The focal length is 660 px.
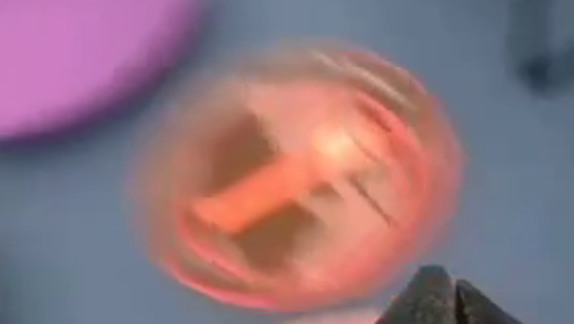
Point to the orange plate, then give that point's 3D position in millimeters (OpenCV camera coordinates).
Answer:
(298, 178), at (6, 8, 332)

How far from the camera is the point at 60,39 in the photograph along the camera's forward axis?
1.431 feet

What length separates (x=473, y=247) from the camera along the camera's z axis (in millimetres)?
287

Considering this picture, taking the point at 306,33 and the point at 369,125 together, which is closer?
the point at 369,125

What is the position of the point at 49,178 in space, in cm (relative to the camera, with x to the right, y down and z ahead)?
(-12.5, 0.9, 37.3)

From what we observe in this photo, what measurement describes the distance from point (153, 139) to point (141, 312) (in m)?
0.102

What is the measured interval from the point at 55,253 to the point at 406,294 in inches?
11.05

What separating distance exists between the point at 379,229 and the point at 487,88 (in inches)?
3.99

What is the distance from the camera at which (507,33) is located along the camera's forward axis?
0.360 metres

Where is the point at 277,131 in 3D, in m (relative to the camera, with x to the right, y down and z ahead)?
(-0.004, -0.016, 0.354)

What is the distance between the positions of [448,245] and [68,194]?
200 millimetres

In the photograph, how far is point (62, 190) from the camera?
366 millimetres

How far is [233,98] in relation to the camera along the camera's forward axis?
37.7 centimetres

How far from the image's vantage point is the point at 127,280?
322mm

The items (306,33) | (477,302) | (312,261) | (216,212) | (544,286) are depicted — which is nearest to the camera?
(477,302)

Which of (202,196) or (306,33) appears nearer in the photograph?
(202,196)

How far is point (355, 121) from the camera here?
34.4 cm

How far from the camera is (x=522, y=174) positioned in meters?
0.304
